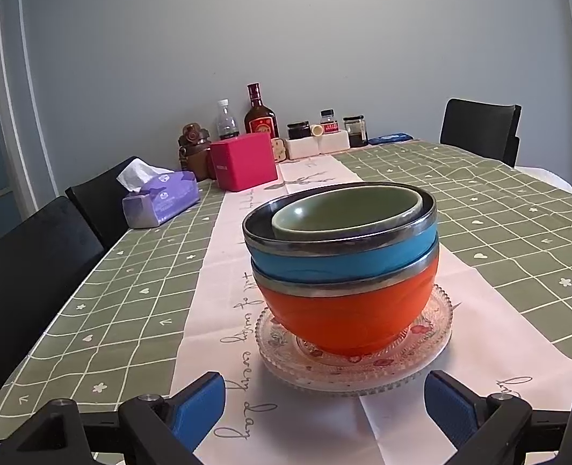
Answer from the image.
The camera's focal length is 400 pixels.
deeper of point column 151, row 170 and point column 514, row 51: point column 514, row 51
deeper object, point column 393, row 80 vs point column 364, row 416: point column 393, row 80
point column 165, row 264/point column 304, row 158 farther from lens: point column 304, row 158
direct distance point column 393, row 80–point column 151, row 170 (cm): 86
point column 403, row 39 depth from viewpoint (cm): 122
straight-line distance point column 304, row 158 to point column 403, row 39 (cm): 56
